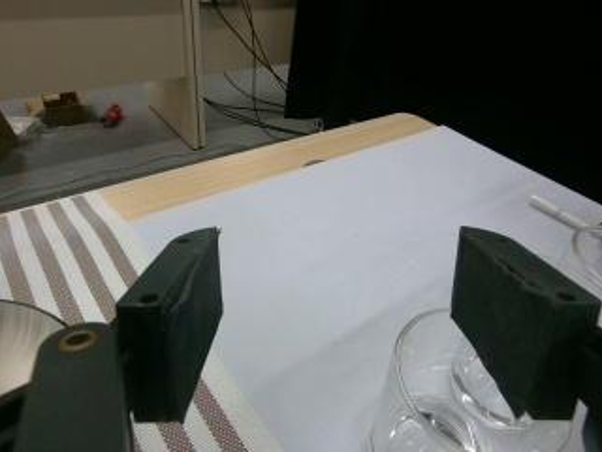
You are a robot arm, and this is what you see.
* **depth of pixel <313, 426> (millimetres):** 233
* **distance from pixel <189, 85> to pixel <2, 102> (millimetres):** 959
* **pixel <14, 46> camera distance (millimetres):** 1250
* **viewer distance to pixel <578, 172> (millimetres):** 1084
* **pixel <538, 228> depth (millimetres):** 409
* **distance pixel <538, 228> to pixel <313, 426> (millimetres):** 314
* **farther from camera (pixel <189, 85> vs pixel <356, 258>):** pixel <189, 85>
